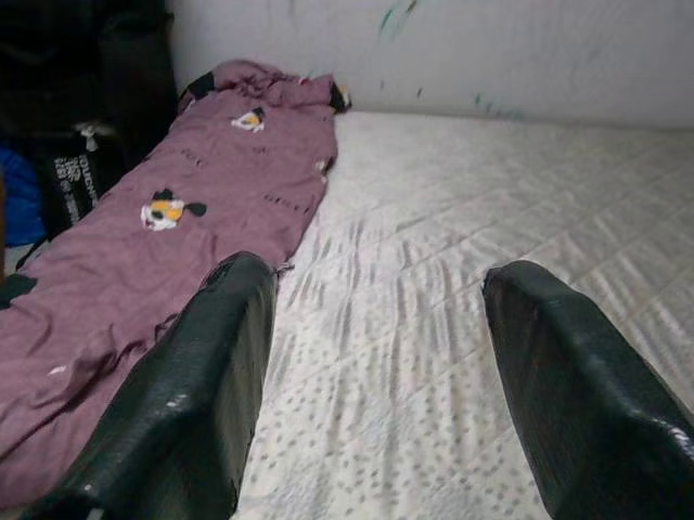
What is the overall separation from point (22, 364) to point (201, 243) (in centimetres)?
29.7

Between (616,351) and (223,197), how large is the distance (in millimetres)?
858

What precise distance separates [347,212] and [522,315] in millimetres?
799

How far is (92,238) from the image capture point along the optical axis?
74.5 centimetres

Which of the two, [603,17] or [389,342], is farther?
[603,17]

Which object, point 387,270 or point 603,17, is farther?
point 603,17

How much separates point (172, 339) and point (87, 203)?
1413 millimetres

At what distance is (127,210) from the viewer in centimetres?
82.7

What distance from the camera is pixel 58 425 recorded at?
0.407 m

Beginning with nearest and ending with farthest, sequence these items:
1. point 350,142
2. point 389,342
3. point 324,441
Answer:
point 324,441, point 389,342, point 350,142

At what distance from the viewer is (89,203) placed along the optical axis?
1.272m

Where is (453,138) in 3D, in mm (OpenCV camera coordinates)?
(305, -327, 1239)

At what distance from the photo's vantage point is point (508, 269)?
94mm

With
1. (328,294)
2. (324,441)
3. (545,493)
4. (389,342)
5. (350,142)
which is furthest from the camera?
(350,142)

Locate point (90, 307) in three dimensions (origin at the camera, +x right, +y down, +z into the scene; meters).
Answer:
(-0.348, 0.072, 0.601)

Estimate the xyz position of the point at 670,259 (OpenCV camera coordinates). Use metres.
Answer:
(0.569, 0.009, 0.768)

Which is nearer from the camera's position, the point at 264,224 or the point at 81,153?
the point at 264,224

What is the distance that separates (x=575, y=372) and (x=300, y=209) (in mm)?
806

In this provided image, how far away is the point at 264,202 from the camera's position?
0.853 m

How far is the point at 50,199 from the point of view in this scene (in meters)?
1.256

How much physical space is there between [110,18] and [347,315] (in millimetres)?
910

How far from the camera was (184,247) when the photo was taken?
724 millimetres

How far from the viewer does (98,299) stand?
0.613m
